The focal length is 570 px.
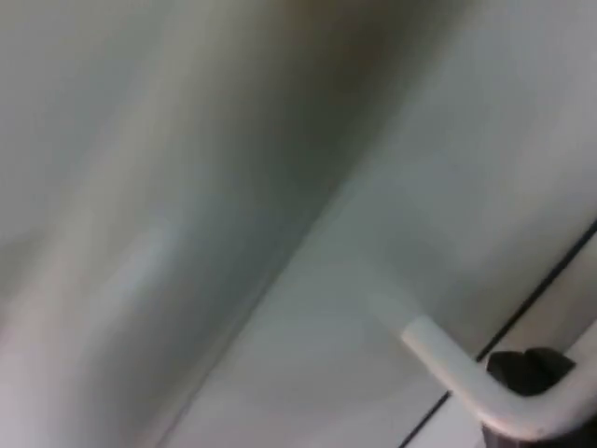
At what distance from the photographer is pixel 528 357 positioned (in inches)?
4.42

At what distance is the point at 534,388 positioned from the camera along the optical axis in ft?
0.327

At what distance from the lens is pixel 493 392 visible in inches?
3.89

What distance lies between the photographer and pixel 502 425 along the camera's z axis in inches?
3.73
